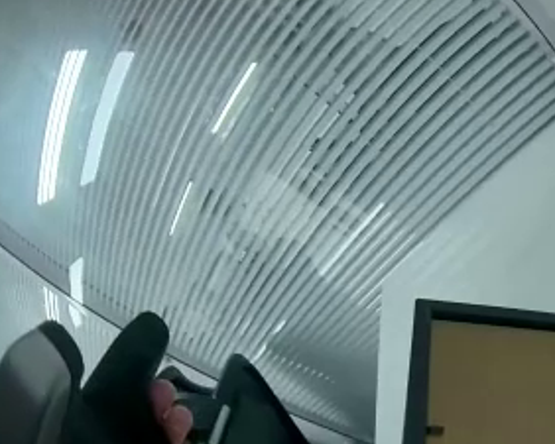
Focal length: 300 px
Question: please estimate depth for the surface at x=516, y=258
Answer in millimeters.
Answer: 245 mm

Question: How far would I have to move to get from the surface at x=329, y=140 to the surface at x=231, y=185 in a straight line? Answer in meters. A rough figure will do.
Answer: 0.20 m

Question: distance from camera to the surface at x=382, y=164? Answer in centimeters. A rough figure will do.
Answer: 51 cm

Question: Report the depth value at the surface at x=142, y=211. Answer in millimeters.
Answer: 706 mm

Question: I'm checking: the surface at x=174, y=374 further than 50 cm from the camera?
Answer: yes

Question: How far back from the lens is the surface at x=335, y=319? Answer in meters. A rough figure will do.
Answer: 0.66 m

